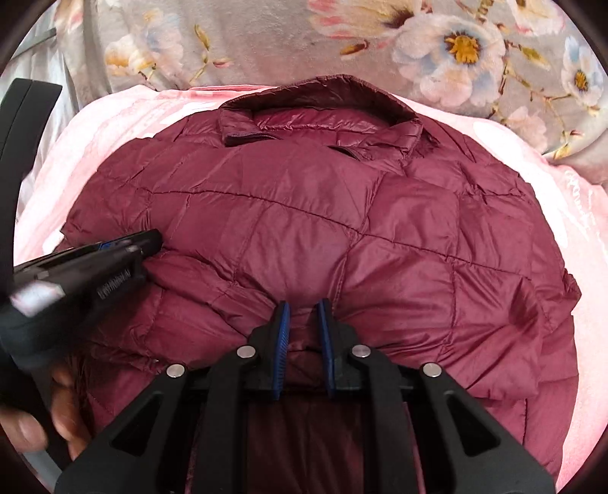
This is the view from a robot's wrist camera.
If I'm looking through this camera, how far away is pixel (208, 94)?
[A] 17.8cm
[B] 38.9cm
[B]

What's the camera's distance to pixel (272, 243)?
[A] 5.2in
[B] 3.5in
[A]

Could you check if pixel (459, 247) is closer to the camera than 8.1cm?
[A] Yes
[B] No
[B]

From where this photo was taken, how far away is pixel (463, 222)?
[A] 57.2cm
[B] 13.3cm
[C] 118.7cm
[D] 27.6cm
[B]

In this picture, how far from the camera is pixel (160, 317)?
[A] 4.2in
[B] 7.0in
[A]

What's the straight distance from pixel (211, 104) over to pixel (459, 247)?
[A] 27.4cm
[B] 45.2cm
[B]

